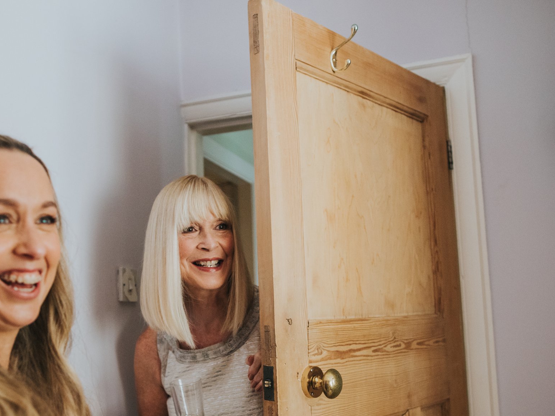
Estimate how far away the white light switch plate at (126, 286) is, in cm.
189.9
